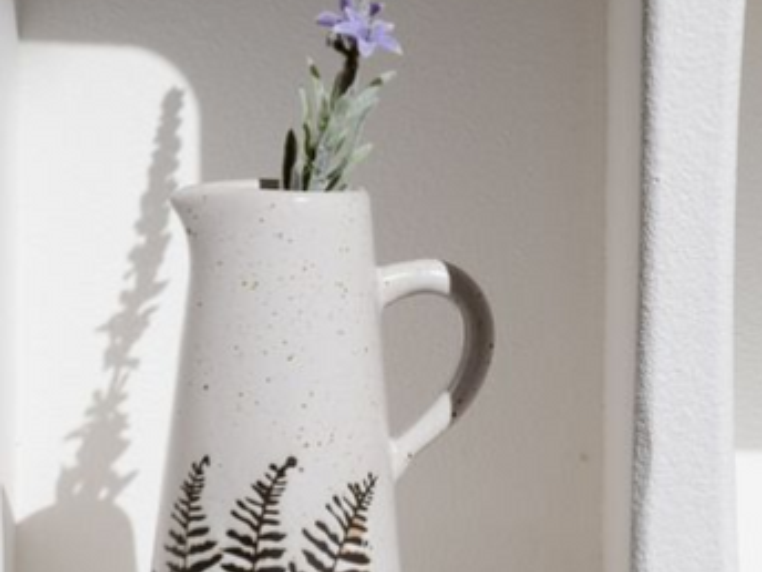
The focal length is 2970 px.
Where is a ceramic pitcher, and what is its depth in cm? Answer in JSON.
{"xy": [284, 506], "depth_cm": 96.7}
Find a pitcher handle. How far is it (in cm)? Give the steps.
Location: (470, 349)
Edges: (395, 479), (444, 262)
Span in pixels = √((444 - 395)² + (479 - 262)²) = 222 px
Physical span ≈ 7.6 cm
Depth = focal length × physical span / span in pixels = 2970 × 7.6 / 222 = 101.7 cm
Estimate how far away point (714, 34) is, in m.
0.923
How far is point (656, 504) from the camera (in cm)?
93.0
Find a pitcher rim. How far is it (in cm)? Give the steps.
Location: (262, 189)
Edges: (176, 189), (368, 196)
Span in pixels = √((368 - 176)² + (196 - 189)²) = 192 px
Physical span ≈ 6.5 cm
Depth = focal length × physical span / span in pixels = 2970 × 6.5 / 192 = 100.5 cm
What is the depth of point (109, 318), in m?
1.121
